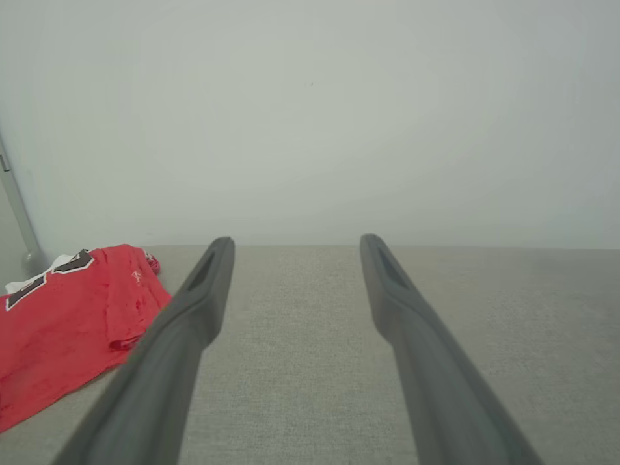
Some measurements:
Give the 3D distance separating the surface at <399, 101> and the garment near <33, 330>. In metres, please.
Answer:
The distance is about 0.627m.
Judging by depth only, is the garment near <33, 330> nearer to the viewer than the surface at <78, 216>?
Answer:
yes
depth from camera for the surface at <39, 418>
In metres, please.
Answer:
Approximately 0.243m.
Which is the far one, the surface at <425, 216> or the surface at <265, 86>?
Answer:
The surface at <425, 216> is the more distant one.
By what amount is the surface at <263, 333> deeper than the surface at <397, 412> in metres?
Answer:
Approximately 0.073m.
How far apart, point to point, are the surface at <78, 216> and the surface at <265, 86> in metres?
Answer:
Looks like 0.506m.
